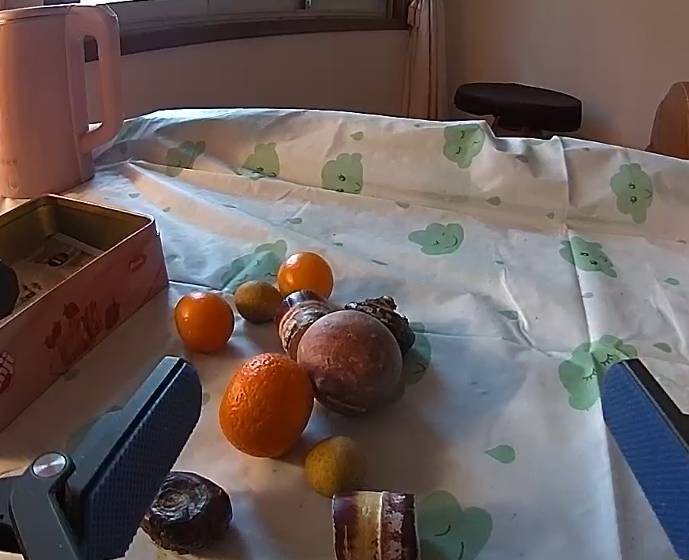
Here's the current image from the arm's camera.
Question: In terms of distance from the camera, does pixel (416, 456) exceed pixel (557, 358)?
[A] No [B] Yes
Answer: [A] No

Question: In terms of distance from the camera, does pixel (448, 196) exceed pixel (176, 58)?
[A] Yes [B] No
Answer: [B] No

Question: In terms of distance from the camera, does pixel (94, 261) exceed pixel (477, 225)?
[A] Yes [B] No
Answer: [B] No

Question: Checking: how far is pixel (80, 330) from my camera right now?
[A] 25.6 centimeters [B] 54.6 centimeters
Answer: [A] 25.6 centimeters

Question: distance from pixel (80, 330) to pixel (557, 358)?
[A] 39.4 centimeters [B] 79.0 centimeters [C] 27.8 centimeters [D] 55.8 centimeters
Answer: [C] 27.8 centimeters

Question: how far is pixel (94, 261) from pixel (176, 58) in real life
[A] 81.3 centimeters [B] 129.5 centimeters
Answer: [B] 129.5 centimeters

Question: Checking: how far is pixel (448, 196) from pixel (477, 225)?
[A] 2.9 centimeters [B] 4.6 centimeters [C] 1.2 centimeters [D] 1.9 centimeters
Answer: [B] 4.6 centimeters

